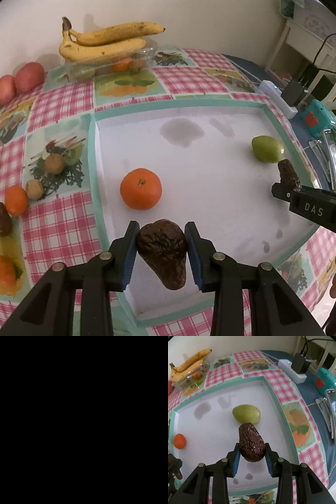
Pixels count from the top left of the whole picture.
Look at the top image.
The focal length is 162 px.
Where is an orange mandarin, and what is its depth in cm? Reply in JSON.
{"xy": [140, 188], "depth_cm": 13.6}
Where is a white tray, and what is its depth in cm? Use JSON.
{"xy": [210, 166], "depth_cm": 18.7}
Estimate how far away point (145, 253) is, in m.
0.094
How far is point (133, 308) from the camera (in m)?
0.122
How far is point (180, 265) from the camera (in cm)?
9.4
